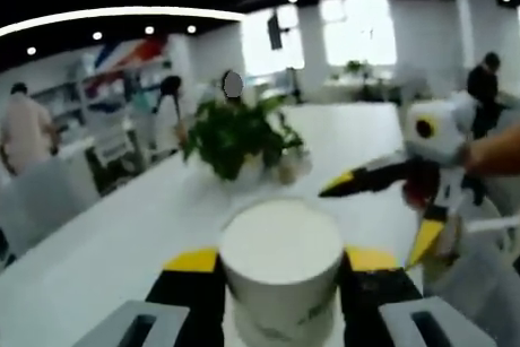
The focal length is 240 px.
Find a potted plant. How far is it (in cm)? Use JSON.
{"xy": [232, 137], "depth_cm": 70.3}
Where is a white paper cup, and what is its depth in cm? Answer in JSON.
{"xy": [282, 248], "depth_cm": 8.6}
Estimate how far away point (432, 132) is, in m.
0.219
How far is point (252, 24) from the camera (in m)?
5.622
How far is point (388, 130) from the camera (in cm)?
117.7
